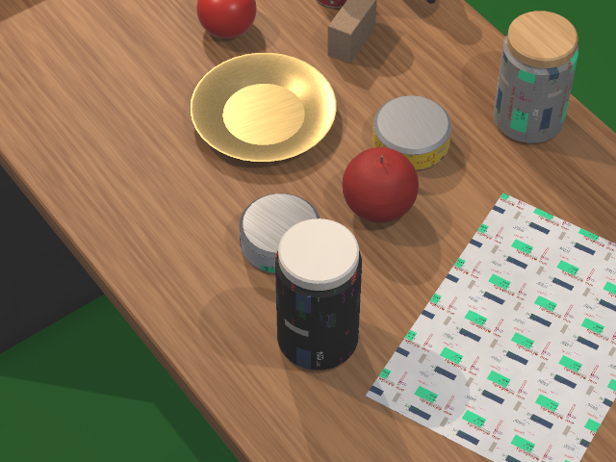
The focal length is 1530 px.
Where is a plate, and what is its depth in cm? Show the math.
Location: (263, 107)
Edge pixels: (191, 107), (336, 107)
Span in the image = 336 - 191 = 145 px
Real span ≈ 16.2 cm
Depth = focal length * real span / span in the image = 1530 * 16.2 / 145 = 170.9 cm
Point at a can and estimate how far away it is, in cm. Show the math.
Location: (270, 226)
Edge pixels: (246, 257), (296, 196)
Span in the image = sqrt((296 - 246)^2 + (257 - 196)^2) = 79 px
Real span ≈ 8.5 cm
Depth = focal length * real span / span in the image = 1530 * 8.5 / 79 = 164.6 cm
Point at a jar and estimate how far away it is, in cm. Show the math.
Location: (318, 294)
Edge pixels: (276, 294), (360, 294)
Span in the image = 360 - 276 = 84 px
Real span ≈ 7.9 cm
Depth = focal length * real span / span in the image = 1530 * 7.9 / 84 = 143.9 cm
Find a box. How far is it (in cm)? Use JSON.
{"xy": [351, 29], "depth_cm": 173.0}
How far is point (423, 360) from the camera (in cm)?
151.9
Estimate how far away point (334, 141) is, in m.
1.69
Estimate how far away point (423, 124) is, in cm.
166.1
